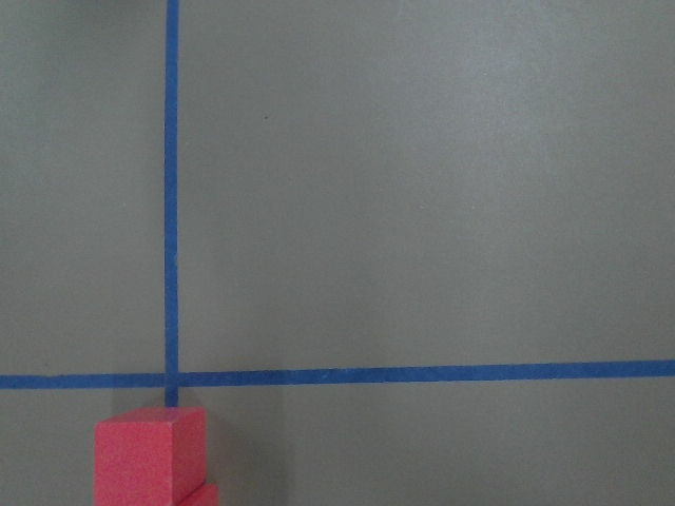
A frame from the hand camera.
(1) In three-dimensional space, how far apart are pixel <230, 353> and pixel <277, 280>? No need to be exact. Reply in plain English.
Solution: approx 62 mm
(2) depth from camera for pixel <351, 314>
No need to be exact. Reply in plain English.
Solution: 339 mm, roughly.
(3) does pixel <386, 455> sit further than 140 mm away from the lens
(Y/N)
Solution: Y
